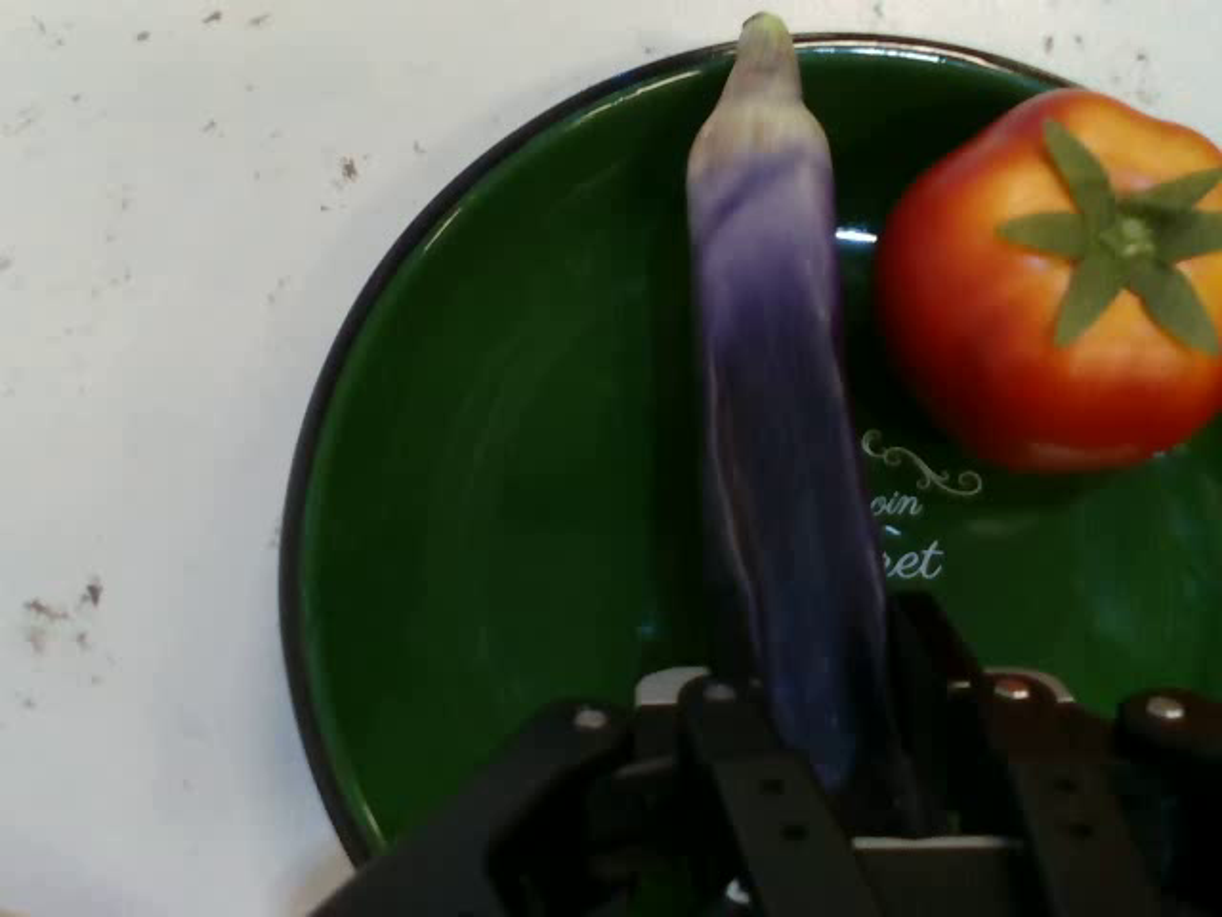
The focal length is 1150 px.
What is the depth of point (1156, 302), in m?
0.206
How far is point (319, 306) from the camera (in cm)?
27.3
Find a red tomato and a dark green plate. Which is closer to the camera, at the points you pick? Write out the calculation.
Red tomato: pixel (969, 300), depth ≈ 21.3 cm
Dark green plate: pixel (489, 524), depth ≈ 25.4 cm
Comparison: 21.3 < 25.4
Answer: red tomato
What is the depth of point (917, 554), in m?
0.255
